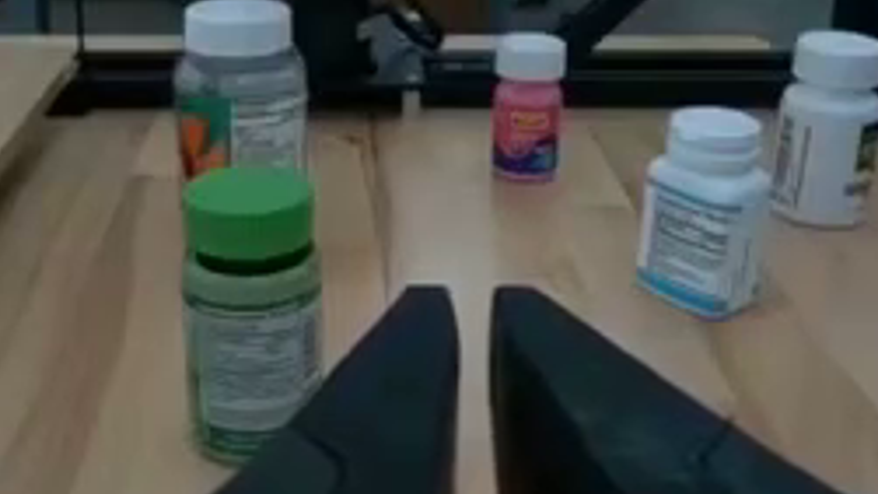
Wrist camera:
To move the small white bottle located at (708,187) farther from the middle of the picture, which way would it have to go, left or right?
right
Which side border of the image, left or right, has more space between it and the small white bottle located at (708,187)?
left
